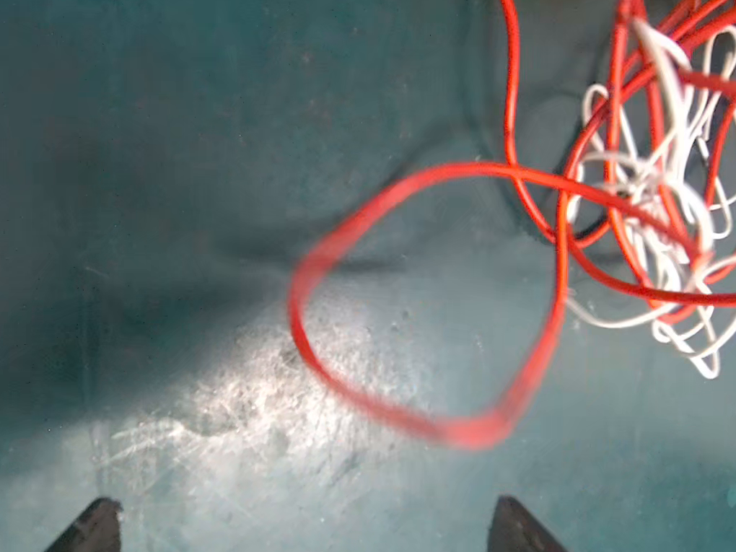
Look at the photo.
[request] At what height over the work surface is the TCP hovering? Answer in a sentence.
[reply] The tips are 54 mm up.
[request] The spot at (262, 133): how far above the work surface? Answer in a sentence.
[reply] Its height is 0 mm.
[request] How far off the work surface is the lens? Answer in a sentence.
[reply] The camera is at 134 mm.
